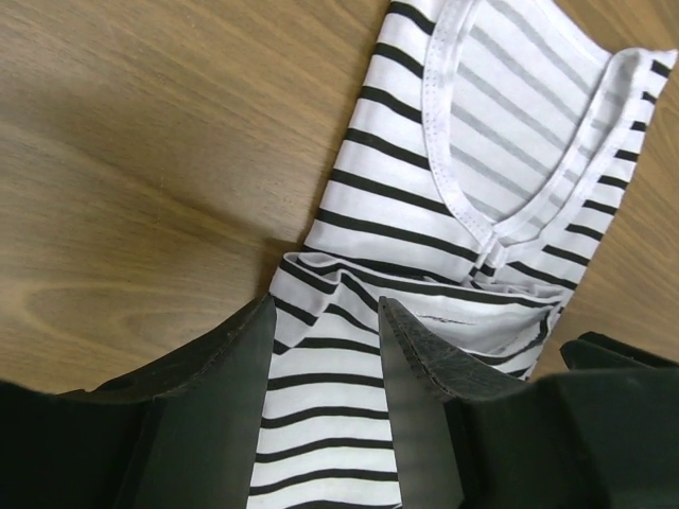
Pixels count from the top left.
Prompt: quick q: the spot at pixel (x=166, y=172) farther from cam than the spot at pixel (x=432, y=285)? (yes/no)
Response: no

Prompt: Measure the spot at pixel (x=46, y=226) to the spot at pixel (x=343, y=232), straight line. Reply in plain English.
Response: Around 11.6 centimeters, point to point.

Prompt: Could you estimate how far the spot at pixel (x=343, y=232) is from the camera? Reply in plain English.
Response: Looks like 19.5 centimeters.

